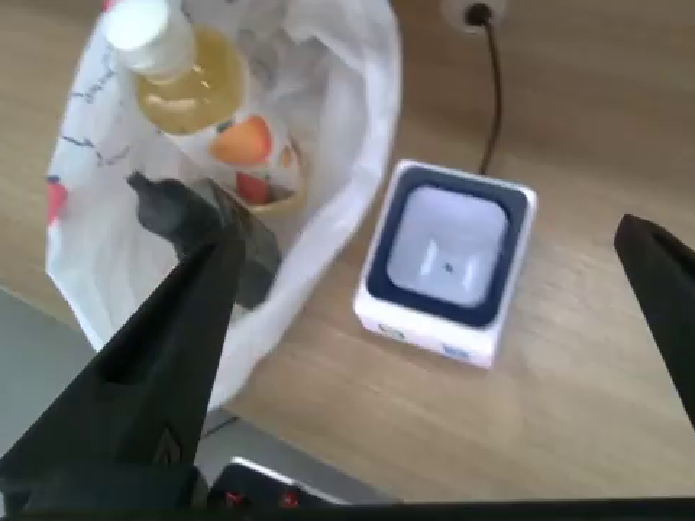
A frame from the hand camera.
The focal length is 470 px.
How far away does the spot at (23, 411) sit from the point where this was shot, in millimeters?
I'd say 1241mm.
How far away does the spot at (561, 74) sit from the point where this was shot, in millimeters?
I'd say 366mm.
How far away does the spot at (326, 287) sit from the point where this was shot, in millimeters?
I'd say 358mm.
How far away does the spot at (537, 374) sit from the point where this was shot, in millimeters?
I'd say 302mm.
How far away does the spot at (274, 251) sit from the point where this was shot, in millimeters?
I'd say 358mm.
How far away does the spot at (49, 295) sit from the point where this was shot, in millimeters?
I'd say 403mm.
